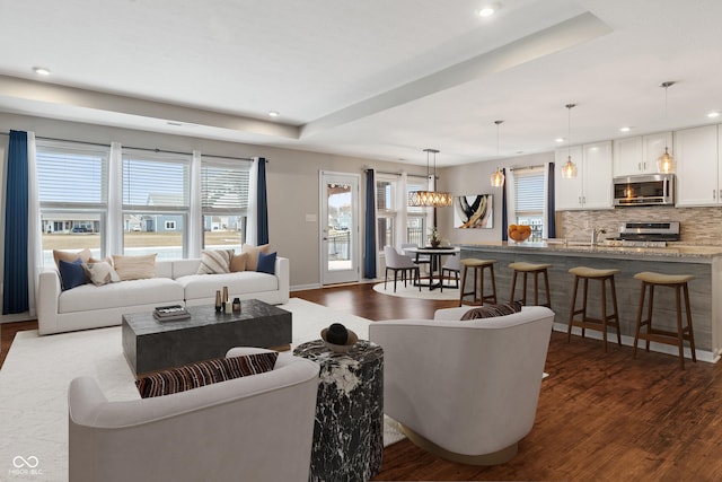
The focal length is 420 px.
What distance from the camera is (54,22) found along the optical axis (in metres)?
3.31

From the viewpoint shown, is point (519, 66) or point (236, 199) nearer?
point (519, 66)

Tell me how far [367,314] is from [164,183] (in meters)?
3.65

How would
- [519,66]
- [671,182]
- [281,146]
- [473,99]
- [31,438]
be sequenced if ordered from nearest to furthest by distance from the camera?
[31,438], [519,66], [473,99], [671,182], [281,146]

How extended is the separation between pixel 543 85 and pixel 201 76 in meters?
3.51

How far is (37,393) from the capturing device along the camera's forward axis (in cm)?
292

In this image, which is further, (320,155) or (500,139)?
(320,155)

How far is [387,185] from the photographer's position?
906 cm

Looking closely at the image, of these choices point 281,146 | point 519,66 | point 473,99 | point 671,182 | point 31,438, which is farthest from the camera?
point 281,146

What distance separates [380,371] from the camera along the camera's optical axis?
1909 millimetres

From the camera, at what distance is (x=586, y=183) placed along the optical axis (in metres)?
6.86

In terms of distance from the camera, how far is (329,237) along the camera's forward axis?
318 inches

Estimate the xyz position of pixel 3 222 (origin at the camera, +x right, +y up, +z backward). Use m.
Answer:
(-4.38, 0.22, -5.15)

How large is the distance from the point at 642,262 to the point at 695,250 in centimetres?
45

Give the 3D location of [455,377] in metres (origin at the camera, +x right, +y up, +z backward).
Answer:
(0.43, -0.63, -1.93)

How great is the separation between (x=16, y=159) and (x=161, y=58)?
8.79 feet

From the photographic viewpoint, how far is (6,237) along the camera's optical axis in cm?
509

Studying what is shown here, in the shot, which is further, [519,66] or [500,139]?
[500,139]

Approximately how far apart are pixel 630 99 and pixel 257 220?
539 cm

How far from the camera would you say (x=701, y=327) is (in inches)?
146

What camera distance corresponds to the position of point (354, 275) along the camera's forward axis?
27.8 ft

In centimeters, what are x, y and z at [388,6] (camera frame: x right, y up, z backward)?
(20, 171, -306)

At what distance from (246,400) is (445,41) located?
11.5 ft
